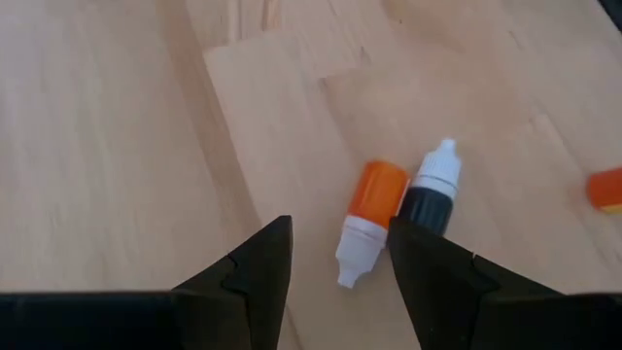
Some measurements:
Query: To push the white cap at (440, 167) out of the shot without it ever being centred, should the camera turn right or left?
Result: left
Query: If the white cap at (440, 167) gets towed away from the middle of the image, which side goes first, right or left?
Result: right
